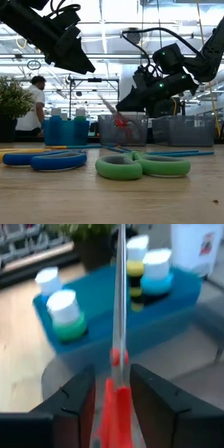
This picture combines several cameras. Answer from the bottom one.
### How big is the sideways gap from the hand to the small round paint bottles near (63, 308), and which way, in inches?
Looks like 1.4 in to the left.

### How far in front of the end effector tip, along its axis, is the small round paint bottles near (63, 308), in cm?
8.0 cm.

